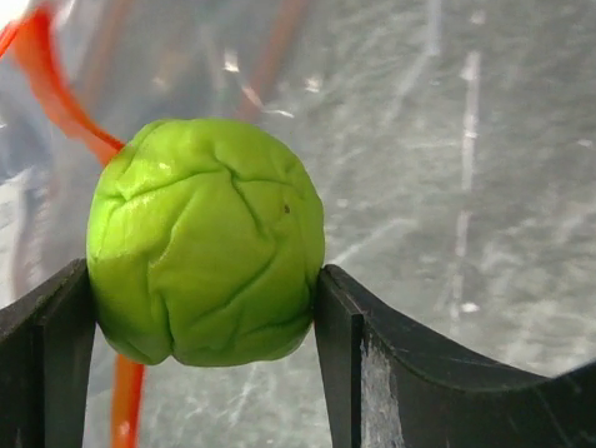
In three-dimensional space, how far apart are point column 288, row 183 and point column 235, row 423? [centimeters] Looks like 41.3 centimeters.
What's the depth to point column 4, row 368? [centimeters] Roughly 8.2 centimeters from the viewpoint.
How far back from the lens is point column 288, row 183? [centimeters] 13.1 centimeters.
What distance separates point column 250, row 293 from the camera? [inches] It's about 4.9 inches away.
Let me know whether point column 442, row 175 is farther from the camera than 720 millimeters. no
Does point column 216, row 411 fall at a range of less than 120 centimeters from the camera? yes
